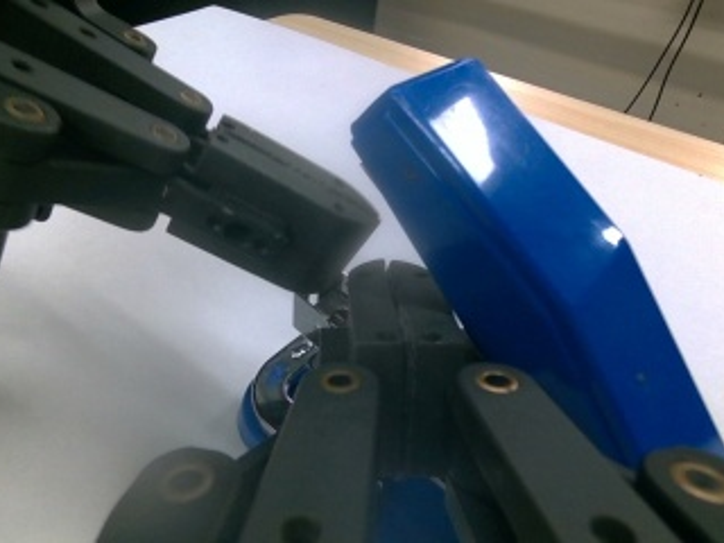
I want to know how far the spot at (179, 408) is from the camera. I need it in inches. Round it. Depth: 6 in.
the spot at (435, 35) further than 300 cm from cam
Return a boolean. False
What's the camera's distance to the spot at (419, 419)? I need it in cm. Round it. It's about 7 cm away.
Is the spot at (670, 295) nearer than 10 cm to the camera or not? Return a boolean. False
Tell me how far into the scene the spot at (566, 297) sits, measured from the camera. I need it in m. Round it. Roughly 0.07 m from the viewpoint.
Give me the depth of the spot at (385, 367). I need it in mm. Approximately 69 mm.
